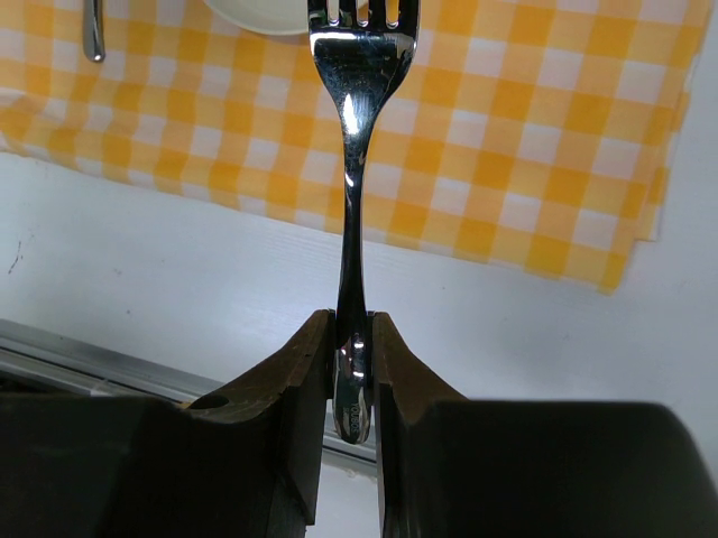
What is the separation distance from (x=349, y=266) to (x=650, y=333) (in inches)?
11.54

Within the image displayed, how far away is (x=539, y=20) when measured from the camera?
11.75 inches

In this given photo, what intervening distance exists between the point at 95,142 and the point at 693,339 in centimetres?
50.3

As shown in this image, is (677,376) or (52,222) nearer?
(677,376)

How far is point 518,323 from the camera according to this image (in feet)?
1.126

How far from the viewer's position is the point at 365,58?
0.358ft

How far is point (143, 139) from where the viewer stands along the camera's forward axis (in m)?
0.372

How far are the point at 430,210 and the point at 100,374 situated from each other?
0.375 meters

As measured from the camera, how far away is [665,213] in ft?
1.004

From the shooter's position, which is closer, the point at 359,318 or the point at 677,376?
the point at 359,318

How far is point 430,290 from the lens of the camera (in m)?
0.355

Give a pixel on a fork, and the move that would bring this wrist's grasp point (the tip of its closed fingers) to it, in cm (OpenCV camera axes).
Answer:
[351,179], offset (0.1, -4.3, -2.9)

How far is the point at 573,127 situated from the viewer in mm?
304

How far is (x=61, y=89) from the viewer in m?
0.391

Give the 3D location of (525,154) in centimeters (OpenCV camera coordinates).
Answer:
(11.2, -8.0, 31.4)

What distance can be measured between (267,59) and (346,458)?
0.346 metres

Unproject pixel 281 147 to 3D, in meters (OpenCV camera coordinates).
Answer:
(-0.070, -0.095, 0.352)

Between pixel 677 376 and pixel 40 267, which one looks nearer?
pixel 677 376
